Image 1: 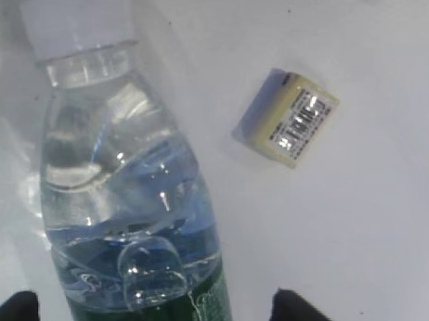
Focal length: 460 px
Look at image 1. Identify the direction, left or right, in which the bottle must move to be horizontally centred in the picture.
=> Right
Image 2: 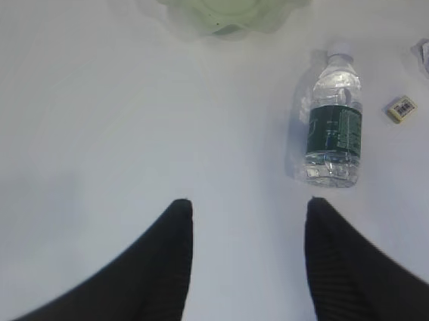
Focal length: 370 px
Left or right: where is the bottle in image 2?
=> Right
